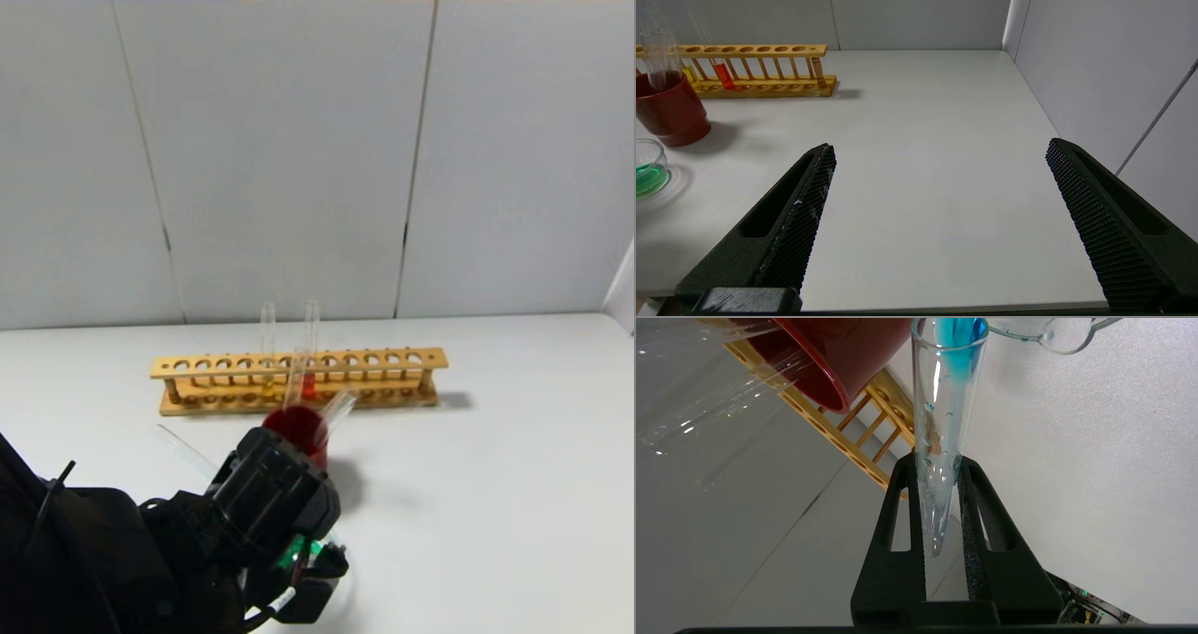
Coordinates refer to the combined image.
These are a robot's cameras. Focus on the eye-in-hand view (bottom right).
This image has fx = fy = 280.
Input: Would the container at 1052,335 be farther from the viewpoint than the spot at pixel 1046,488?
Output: no
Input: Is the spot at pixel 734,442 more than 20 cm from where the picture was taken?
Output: yes
